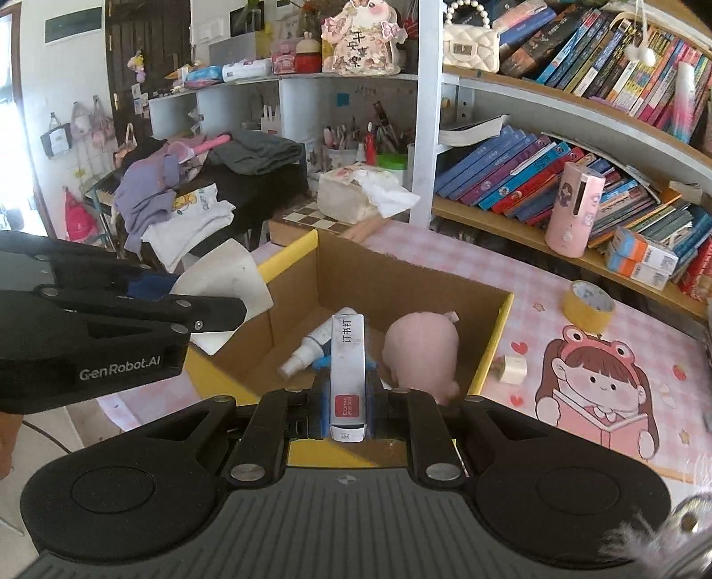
If a radar at the camera scanned the scene, which of the pink plush toy at <421, 352> or the block at <227, 290> would give the longer echo delay? -> the pink plush toy
If an editor dragged the two together until they overlapped, respecting occlusion by depth, which of the white spray bottle at <312, 348> or the block at <227, 290> would get covered? -> the white spray bottle
If the white spray bottle at <312, 348> rolls and bumps the pink plush toy at <421, 352>, does the pink plush toy at <421, 352> get pushed right or left as the camera sees it? -> right
Would sliding the block at <227, 290> a little rightward in the image bring it nearer to the pink plush toy at <421, 352>? -> yes
